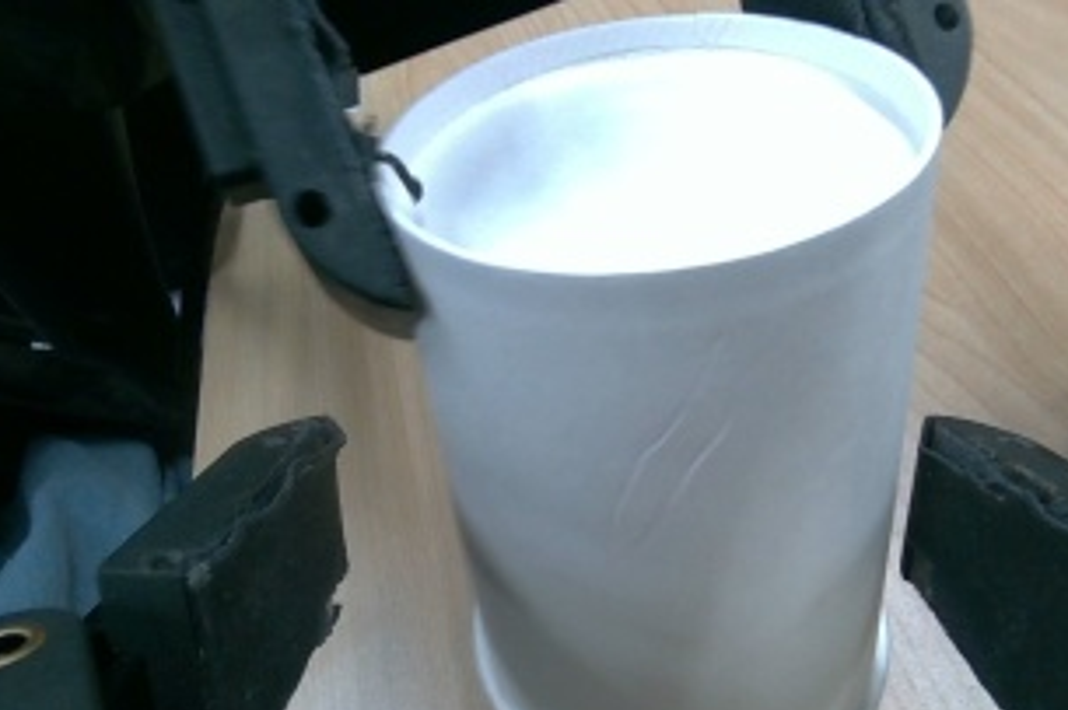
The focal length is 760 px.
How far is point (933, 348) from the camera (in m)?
0.227
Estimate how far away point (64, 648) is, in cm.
6.1
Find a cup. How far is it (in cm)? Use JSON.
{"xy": [681, 400], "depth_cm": 7.0}
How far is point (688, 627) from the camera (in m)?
0.088
